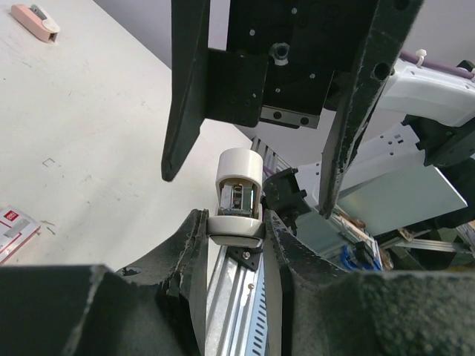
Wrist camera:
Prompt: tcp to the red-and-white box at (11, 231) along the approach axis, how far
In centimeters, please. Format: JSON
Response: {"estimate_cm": 6.9}

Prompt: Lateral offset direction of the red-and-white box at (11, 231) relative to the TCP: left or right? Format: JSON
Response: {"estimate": "left"}

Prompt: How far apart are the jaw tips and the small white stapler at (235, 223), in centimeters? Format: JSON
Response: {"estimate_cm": 2.6}

